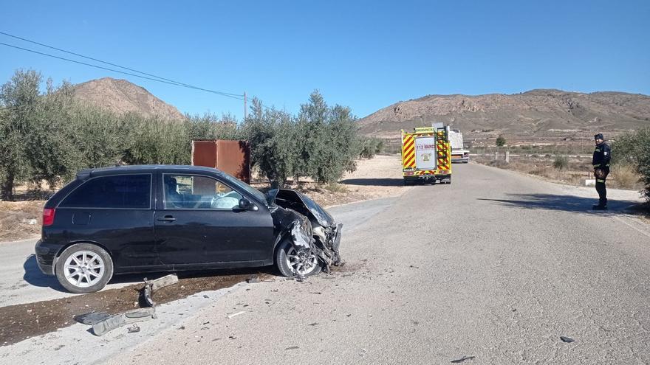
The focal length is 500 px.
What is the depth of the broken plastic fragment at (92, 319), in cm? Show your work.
Opposite edges: (75, 321), (111, 315)
Physical span ≈ 39.8 cm
Apparent span = √((111 − 75)² + (321 − 315)²) = 36 px
Distance from the camera = focal length × physical span / apparent span = 500 × 39.8 / 36 = 552.8 cm
